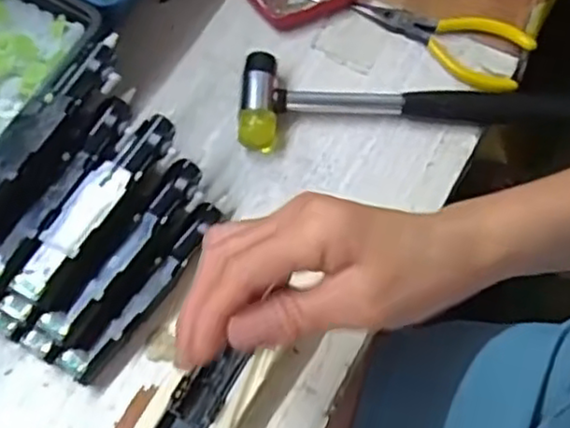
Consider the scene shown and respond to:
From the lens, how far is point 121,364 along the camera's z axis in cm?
38.9

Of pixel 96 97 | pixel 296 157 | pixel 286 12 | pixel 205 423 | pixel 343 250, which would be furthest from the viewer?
pixel 286 12

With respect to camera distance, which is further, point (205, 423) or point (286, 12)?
point (286, 12)

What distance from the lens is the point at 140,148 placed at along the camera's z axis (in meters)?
0.380

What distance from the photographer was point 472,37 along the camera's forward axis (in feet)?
1.526

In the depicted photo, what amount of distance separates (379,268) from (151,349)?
0.177 m

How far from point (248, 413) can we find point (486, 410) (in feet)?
0.638

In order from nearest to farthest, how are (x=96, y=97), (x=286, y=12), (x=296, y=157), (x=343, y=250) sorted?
(x=343, y=250)
(x=96, y=97)
(x=296, y=157)
(x=286, y=12)

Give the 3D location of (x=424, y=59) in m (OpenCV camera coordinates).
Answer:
(0.094, -0.104, 0.460)

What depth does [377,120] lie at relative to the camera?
43.7 centimetres

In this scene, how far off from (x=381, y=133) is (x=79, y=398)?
23.7 centimetres

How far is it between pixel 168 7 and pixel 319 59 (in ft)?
0.376

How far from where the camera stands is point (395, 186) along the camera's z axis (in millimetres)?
420

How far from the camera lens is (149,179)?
1.314ft

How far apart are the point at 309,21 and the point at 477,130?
0.138m

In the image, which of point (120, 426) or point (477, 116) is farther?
point (477, 116)

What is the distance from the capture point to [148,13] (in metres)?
0.487

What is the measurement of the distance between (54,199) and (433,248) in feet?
0.663

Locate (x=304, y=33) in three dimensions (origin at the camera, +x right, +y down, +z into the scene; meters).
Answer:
(0.013, -0.125, 0.475)

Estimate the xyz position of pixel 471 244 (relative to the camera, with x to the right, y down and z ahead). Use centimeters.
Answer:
(7.4, 1.2, 27.4)

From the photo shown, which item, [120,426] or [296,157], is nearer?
[120,426]

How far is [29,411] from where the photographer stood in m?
0.376

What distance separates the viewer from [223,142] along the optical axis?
43.9 cm
